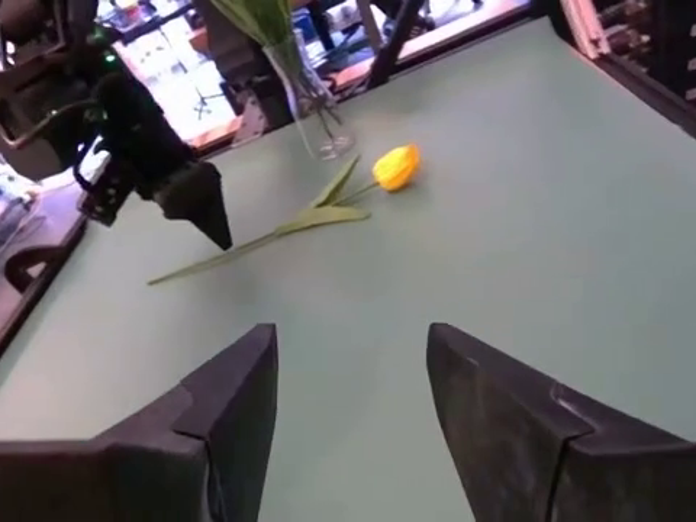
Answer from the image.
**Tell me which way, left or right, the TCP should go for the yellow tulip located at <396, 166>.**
right

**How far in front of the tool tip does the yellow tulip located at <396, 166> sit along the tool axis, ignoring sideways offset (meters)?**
0.353 m

